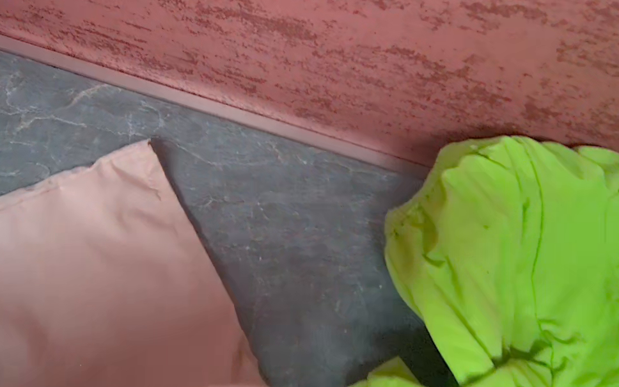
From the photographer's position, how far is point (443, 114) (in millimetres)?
506

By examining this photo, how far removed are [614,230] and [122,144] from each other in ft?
1.727

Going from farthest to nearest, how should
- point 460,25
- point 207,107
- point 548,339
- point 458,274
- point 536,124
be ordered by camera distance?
point 207,107 > point 536,124 > point 548,339 > point 460,25 > point 458,274

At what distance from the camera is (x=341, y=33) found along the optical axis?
44.2 cm

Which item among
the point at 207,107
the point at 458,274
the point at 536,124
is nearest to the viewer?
the point at 458,274

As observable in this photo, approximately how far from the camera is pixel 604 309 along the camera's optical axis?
1.545ft

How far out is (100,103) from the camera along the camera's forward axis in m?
0.499

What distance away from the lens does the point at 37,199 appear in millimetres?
426

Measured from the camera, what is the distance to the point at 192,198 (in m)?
0.468

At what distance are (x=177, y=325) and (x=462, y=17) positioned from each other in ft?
1.226

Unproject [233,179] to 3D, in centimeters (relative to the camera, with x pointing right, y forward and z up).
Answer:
(-9.0, 49.2, 1.5)

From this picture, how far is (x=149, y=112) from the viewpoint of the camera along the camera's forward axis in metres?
0.508

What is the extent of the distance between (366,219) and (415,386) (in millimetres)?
200

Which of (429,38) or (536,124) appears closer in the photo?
(429,38)

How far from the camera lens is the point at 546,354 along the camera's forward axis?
17.64 inches

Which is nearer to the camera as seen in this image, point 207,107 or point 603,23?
point 603,23

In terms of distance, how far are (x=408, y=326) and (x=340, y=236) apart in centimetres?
11.2

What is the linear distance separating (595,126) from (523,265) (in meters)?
0.157

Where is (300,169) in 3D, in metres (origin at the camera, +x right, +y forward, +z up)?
(-0.013, 0.519, 0.027)

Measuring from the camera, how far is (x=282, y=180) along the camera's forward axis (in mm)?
507

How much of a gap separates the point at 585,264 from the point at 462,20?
0.266m

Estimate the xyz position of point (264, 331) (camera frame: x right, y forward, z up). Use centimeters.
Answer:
(-4.6, 42.0, -12.7)
